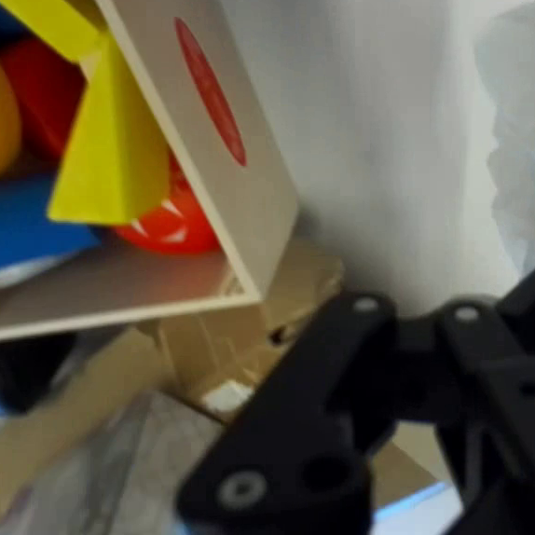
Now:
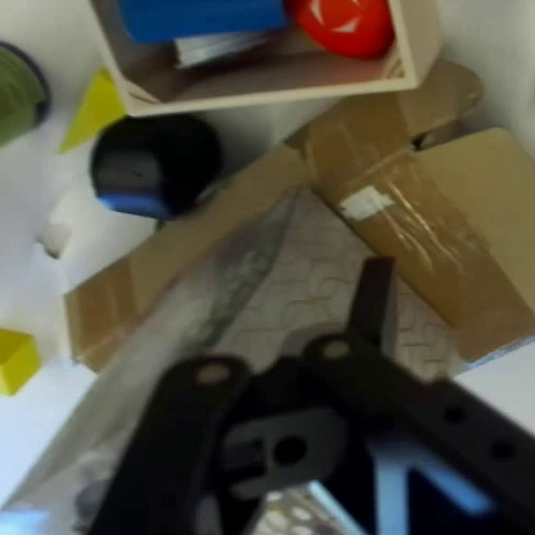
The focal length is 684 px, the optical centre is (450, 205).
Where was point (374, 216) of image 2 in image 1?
[240, 407]
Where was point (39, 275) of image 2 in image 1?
out of view
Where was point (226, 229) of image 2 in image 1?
[83, 425]
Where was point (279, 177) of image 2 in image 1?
[134, 367]
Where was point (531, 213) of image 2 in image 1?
hidden
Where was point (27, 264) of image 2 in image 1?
out of view
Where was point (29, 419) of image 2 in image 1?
out of view
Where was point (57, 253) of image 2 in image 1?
out of view
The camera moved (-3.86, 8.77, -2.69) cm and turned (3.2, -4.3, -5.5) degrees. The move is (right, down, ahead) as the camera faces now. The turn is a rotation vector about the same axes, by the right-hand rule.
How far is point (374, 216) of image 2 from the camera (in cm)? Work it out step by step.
Same point in image 1: (240, 407)
Lens distortion: small
Without the rotation = (240, 407) rotated by (-3.2, 4.3, 5.5) degrees = (272, 426)
Parallax in y = 426 - 216 = 210 px
Pixels from centre = 426 - 205 = 221 px
Depth = (focal length · move down - pixels from centre · move ahead) / parallax = (684 · 8.77 - 221 · (-2.69)) / 210 = (5998.68 - (-594.49)) / 210 = 6593.17 / 210 = 31.4 cm
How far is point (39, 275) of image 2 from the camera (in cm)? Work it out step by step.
Same point in image 1: out of view, so can't triangulate
Depth by eye ≈ 42.8 cm
